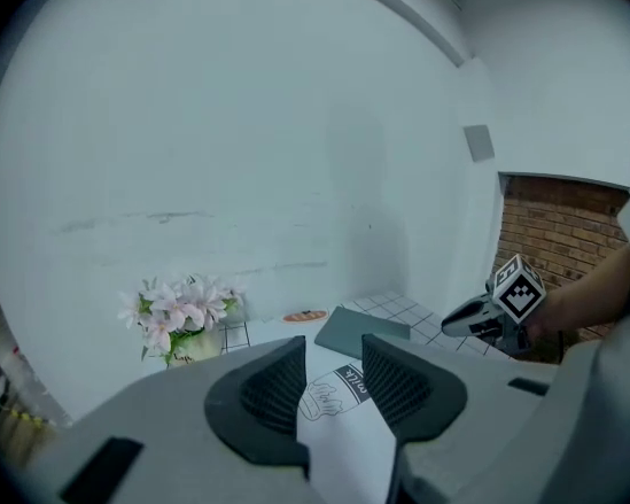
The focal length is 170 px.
depth order the closed book @ (360, 330) vs the flowers @ (179, 310) - farther: the closed book
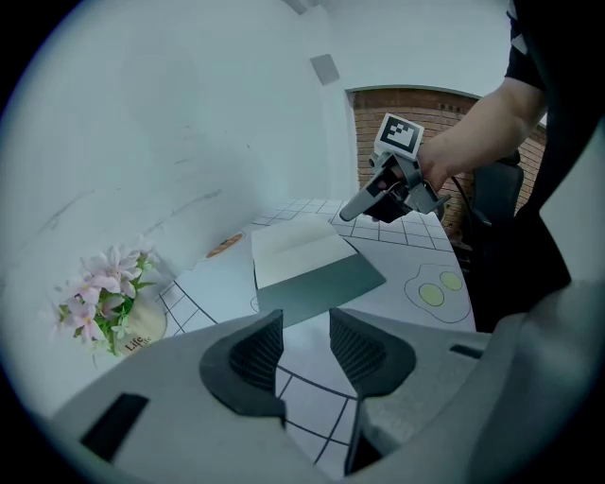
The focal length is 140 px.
depth order the surface at (216, 310) vs the surface at (211, 192) - farther: the surface at (211, 192)
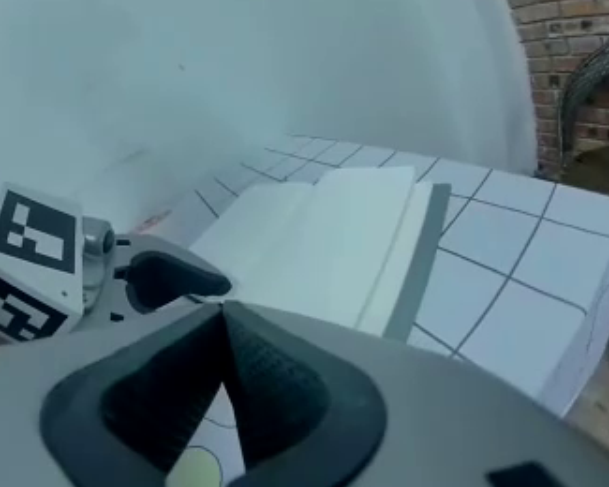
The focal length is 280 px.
depth order the surface at (297, 205) vs the book @ (341, 221) - farther: the surface at (297, 205)
